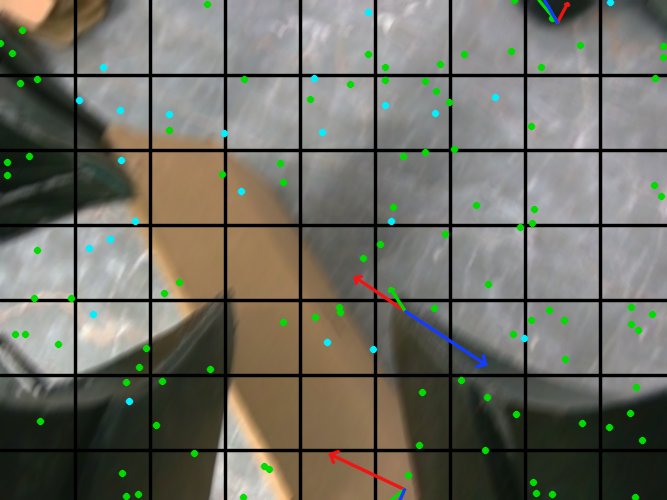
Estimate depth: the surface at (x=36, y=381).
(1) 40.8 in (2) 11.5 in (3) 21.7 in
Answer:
(2) 11.5 in
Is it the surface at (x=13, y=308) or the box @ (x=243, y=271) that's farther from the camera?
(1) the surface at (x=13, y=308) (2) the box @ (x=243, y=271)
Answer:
(1) the surface at (x=13, y=308)
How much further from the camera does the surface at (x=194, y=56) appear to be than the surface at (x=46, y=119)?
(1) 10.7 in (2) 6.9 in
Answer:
(2) 6.9 in
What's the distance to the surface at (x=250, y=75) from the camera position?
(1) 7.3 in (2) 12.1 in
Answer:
(2) 12.1 in
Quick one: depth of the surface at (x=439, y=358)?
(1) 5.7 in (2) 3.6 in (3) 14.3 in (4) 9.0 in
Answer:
(2) 3.6 in
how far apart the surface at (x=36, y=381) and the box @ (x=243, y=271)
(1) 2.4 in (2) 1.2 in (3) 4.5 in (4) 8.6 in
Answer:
(4) 8.6 in
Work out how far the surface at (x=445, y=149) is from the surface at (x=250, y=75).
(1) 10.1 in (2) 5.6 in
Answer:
(2) 5.6 in
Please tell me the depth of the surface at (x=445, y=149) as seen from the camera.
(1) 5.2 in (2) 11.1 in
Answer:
(2) 11.1 in
